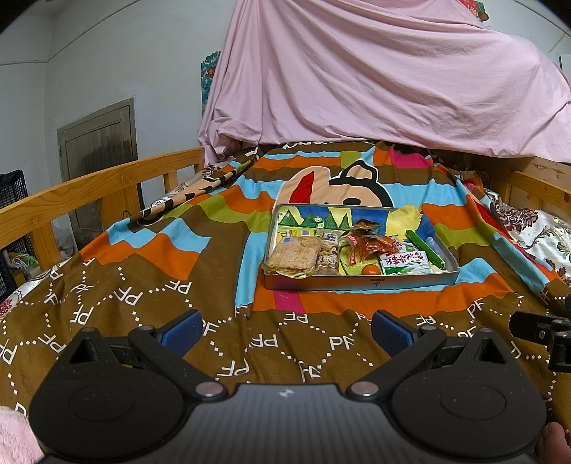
Operator: Does the surface at <161, 101> appear closer to the camera than the surface at <78, 146> in this picture?
Robot: yes
Operator: Please compute the straight-line distance between the surface at <161, 101> and the surface at <478, 258>. Roughly is fine.
Robot: 152 cm
Operator: How far away from the viewer does the surface at <478, 189> sit? Roughly is fine.
Robot: 65 cm
Operator: Distance, the surface at <174, 261> to the surface at <78, 146>? Roughly is fine.
Robot: 183 cm
